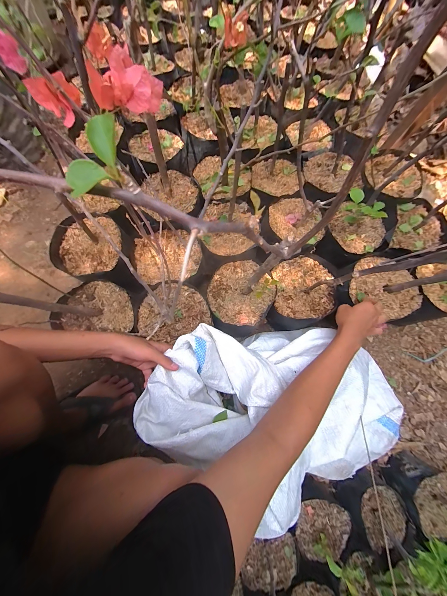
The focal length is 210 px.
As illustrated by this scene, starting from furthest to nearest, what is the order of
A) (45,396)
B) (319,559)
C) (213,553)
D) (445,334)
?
(445,334) > (319,559) > (45,396) > (213,553)

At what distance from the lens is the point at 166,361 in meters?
0.356

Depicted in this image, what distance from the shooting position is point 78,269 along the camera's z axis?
1.604ft

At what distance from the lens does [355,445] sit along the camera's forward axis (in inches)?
17.03

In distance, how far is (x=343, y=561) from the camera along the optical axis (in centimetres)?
42.1

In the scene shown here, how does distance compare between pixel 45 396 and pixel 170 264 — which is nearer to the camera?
pixel 45 396

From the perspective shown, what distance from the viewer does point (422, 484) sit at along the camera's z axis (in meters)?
0.490

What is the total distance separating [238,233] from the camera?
53.2cm

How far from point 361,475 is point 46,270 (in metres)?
0.972

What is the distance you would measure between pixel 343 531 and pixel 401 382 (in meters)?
0.402

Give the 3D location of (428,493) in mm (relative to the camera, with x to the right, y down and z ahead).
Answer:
(470, 448, 492)

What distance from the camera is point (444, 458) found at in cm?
60.5

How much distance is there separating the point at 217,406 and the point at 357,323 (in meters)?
0.292

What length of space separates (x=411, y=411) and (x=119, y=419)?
0.815 m

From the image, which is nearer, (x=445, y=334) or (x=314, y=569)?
(x=314, y=569)

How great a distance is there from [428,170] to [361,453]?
45.74 inches

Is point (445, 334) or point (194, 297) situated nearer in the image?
point (194, 297)

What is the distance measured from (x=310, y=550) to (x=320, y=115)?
106.7cm

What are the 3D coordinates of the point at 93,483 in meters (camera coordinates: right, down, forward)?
(-0.164, 0.233, 0.270)

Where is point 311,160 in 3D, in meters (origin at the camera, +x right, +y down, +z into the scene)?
(0.245, -0.386, 0.601)

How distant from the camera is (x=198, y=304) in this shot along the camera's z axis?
0.459 metres

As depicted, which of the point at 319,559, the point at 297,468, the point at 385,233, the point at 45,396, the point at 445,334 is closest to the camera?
the point at 45,396

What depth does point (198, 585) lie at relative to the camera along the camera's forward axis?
0.557 feet
